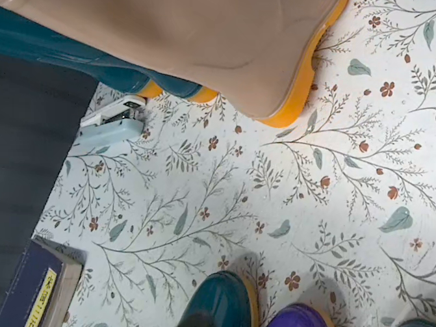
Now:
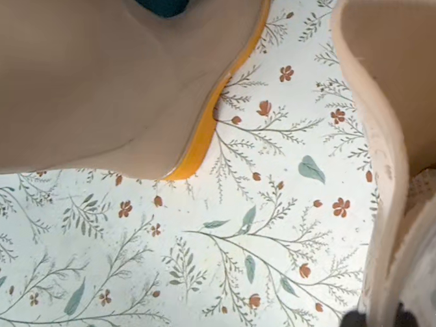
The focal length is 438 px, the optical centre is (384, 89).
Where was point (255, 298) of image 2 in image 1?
[325, 180]
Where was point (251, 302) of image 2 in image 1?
[322, 183]
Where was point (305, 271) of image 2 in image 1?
[364, 146]
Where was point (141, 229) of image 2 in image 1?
[228, 154]
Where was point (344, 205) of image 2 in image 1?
[390, 86]
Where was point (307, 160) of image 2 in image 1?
[354, 62]
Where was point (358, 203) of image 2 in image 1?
[401, 82]
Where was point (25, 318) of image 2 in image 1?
[144, 246]
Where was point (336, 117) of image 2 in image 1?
[374, 22]
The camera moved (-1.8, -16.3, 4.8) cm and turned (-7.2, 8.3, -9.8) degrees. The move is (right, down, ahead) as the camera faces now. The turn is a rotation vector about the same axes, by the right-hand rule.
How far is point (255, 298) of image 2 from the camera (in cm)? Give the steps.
Match in image 1: (325, 180)
Lens distortion: small, but non-square pixels can throw off triangulation
Depth by eye ≈ 39.4 cm
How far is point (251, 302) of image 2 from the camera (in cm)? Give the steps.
Match in image 1: (322, 183)
Lens distortion: small, but non-square pixels can throw off triangulation
Depth by eye ≈ 39.4 cm
